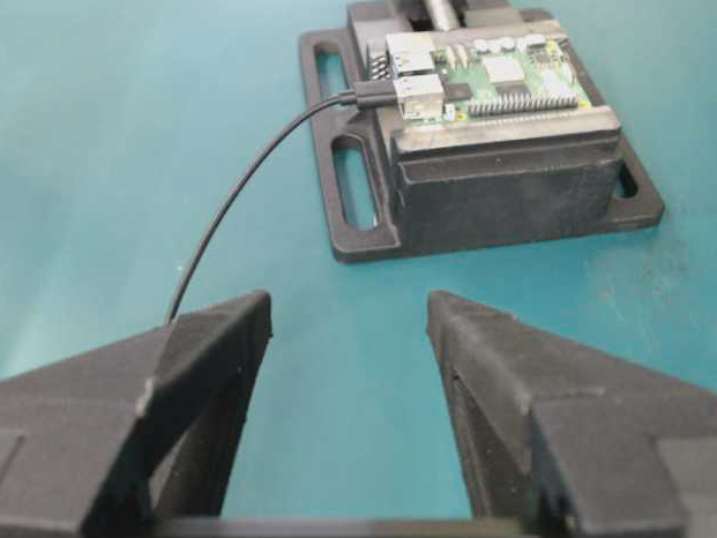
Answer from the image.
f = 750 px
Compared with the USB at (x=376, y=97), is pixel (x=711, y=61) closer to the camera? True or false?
False.

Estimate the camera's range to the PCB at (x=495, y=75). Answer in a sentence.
The PCB at (x=495, y=75) sits about 14.3 inches away.

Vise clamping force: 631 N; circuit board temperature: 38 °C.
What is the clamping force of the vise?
631 N

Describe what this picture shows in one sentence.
Two dark gripper fingers reach over a teal surface toward a green circuit board held in a black vise, with a black cable plugged into one of its ports.

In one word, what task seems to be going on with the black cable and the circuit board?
Plugging

